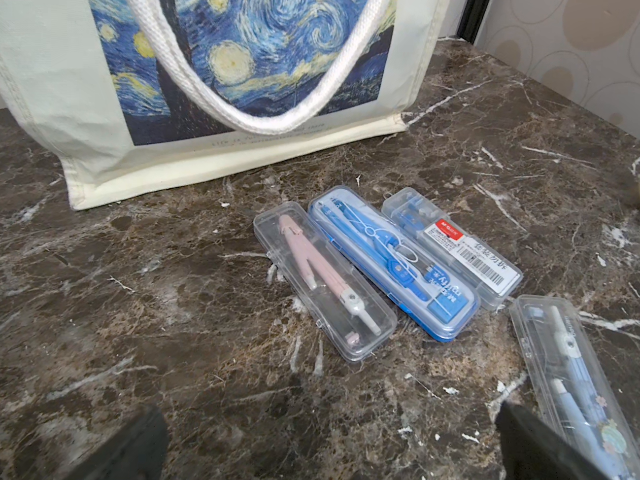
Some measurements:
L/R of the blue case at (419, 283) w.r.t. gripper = Right
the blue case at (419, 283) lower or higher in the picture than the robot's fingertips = Higher
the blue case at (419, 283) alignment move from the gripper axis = Right: 6.7 centimetres, down: 5.5 centimetres
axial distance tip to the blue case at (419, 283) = 14.7 centimetres
